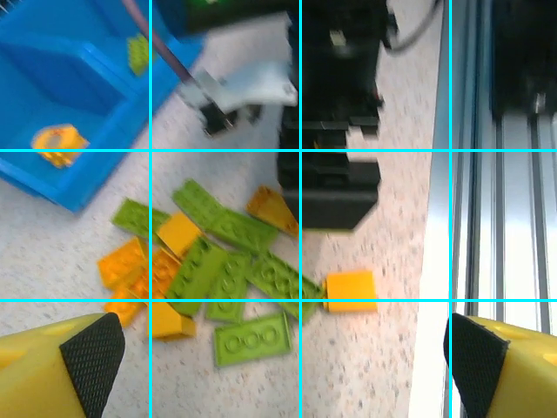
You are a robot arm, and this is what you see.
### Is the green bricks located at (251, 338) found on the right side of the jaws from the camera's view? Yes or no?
no

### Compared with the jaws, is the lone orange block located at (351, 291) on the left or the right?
Right!

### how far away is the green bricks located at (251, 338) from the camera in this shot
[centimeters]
About 28.3 centimetres from the camera.

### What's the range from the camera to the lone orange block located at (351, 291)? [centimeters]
The camera is 27.6 centimetres from the lone orange block located at (351, 291).

